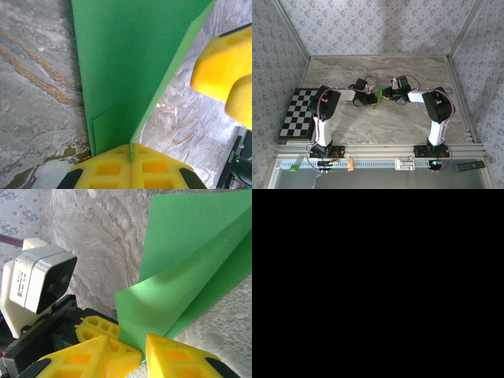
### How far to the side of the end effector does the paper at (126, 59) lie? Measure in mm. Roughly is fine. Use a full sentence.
Laterally, the paper at (126, 59) lies away from the gripper tips by 2 mm left.

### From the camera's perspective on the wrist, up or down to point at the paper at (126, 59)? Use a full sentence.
To be aimed dead at the paper at (126, 59), I should move in my camera view up.

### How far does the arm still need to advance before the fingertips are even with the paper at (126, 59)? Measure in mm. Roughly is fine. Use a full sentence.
Along the tool axis, the paper at (126, 59) sits beyond the tool tip by 7 mm.

